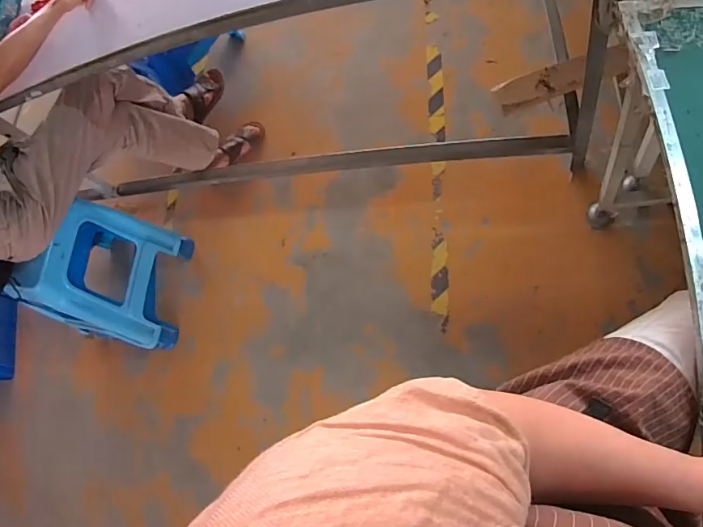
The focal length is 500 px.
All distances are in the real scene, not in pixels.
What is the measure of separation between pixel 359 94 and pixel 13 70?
106.3cm

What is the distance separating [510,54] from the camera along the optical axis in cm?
142.7

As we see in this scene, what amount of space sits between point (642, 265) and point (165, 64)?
1.663m

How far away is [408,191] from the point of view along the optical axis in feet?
4.682

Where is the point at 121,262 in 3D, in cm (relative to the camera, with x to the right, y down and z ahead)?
(-86.1, 0.7, 173.0)

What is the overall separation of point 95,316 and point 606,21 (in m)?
1.355

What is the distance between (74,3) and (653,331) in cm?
123.8

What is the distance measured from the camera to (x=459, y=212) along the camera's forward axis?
1.364 m

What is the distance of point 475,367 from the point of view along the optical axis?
1.193 meters

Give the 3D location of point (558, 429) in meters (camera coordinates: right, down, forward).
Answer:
(0.145, 0.121, 0.322)

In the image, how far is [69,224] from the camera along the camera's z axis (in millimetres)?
1111

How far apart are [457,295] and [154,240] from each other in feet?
2.944

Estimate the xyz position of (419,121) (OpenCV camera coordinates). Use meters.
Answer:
(0.203, -0.427, 1.456)

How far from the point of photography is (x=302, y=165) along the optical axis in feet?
4.623

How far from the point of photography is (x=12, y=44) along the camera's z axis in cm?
74.3

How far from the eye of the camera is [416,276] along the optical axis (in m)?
1.318

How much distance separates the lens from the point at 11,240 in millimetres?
970
